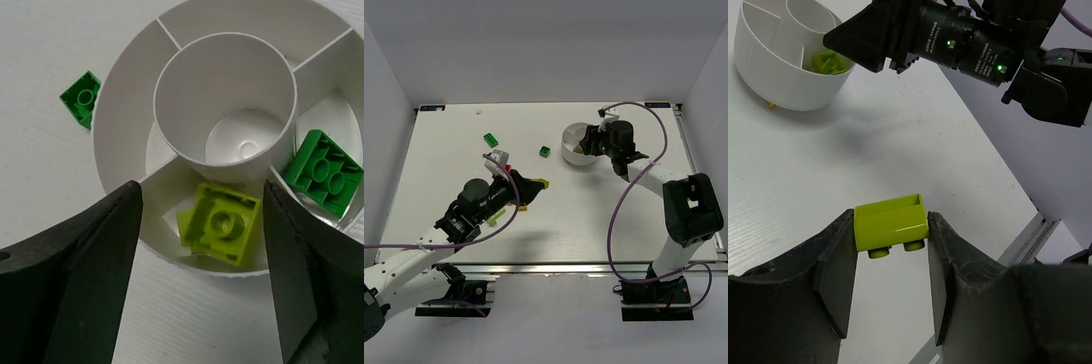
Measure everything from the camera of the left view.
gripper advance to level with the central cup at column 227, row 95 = 3.3 in.
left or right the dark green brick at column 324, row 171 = Right.
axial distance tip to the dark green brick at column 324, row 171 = 1.4 in.
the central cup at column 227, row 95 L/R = Right.
